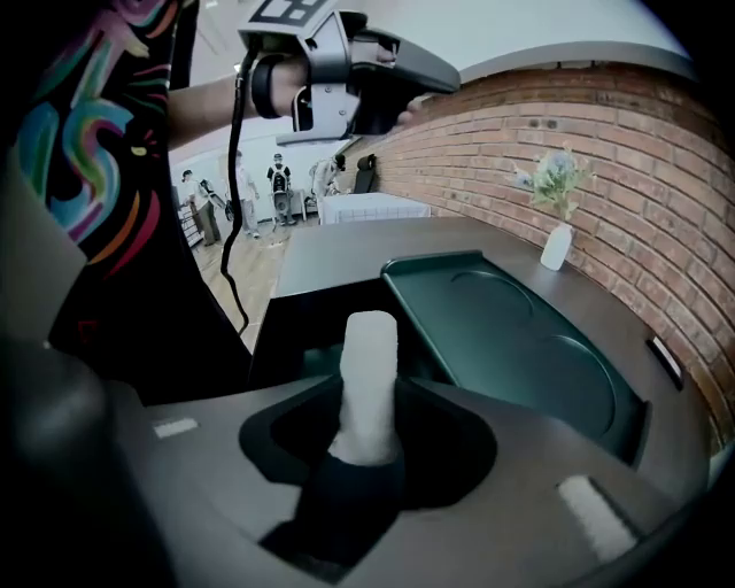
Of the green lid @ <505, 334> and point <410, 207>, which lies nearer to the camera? The green lid @ <505, 334> sits closer.
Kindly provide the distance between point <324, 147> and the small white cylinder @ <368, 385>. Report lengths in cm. Just about 475.2 cm.
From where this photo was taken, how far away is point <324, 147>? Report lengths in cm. 324.6 cm.
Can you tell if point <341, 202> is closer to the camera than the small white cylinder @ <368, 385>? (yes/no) No
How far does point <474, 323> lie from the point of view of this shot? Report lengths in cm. About 12.3 cm.
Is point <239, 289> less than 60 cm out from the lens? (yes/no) No
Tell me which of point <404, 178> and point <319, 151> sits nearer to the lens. point <404, 178>
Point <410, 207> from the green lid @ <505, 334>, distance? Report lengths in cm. They're about 102.1 cm apart.
